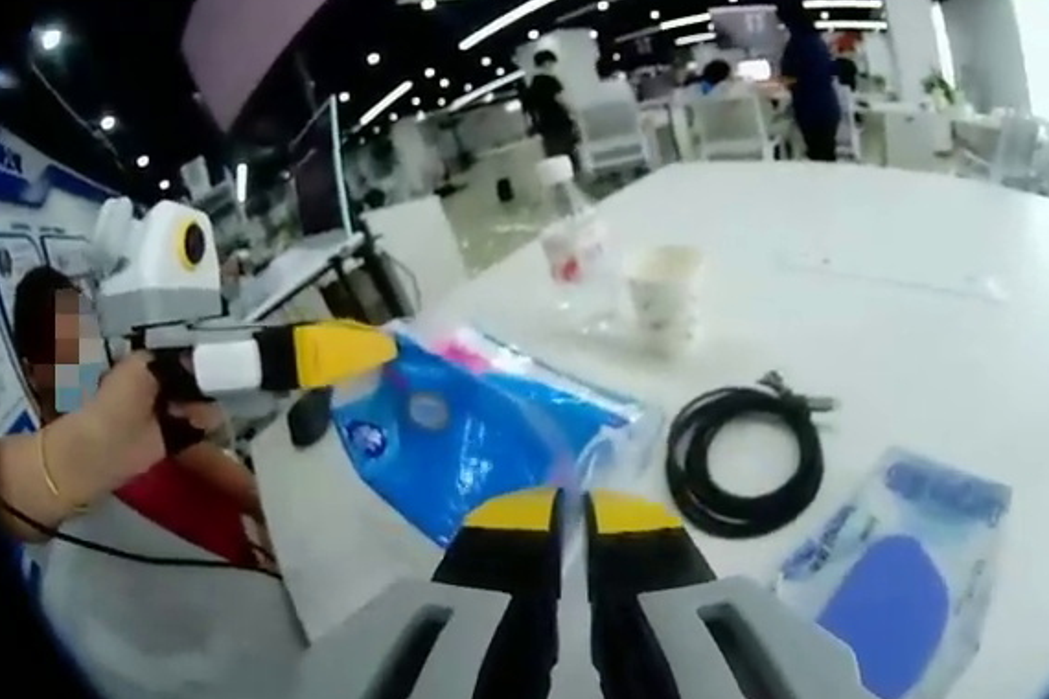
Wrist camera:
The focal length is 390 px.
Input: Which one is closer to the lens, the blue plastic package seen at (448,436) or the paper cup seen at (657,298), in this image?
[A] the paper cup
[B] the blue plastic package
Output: B
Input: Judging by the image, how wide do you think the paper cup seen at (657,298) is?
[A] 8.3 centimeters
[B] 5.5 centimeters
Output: B
